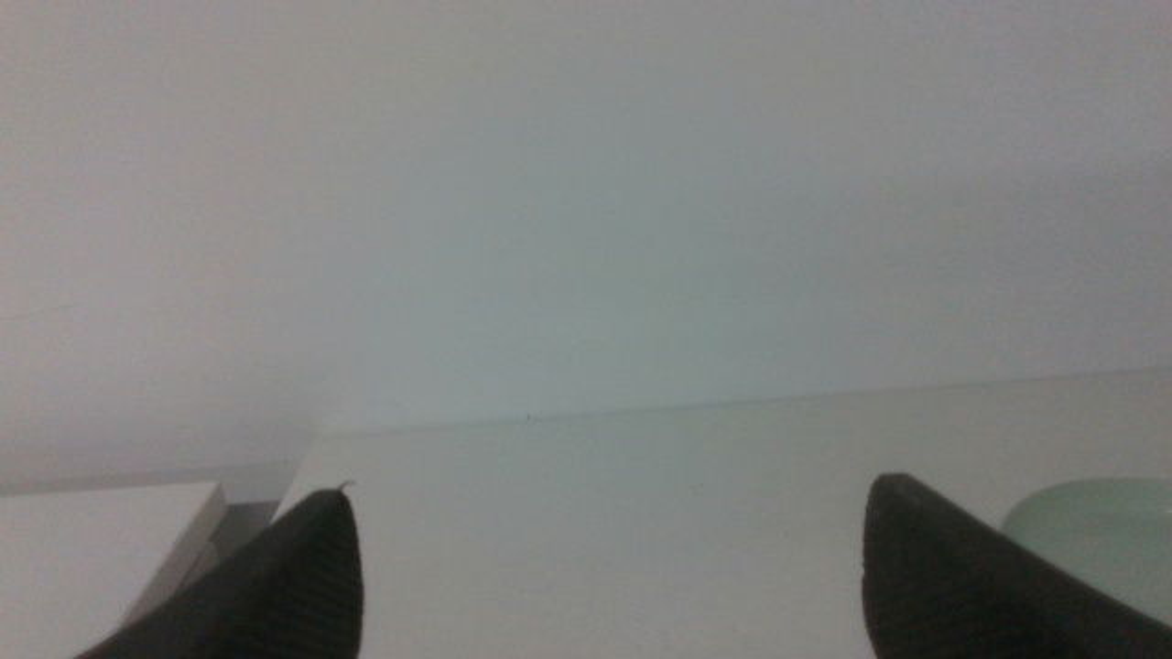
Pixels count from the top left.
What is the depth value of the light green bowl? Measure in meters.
0.474 m
